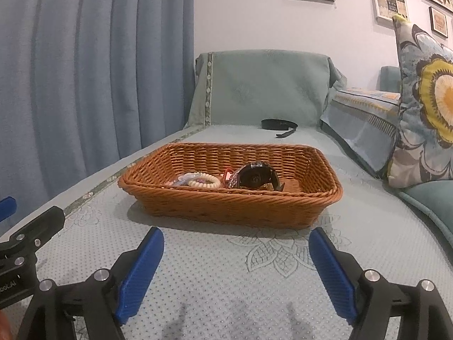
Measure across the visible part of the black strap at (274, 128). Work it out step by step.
Actual span ≈ 17.0 cm
Opposite edges: (262, 128), (296, 128)
Span in pixels = 296 - 262 = 34 px
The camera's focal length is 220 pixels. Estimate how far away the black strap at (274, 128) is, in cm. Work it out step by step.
Depth = focal length × actual span / span in pixels = 220 × 17.0 / 34 = 110.0 cm
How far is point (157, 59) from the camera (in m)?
0.819
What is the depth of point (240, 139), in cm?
76.6
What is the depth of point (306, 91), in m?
1.069
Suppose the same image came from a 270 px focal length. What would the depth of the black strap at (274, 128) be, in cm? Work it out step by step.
Depth = focal length × actual span / span in pixels = 270 × 17.0 / 34 = 135.0 cm
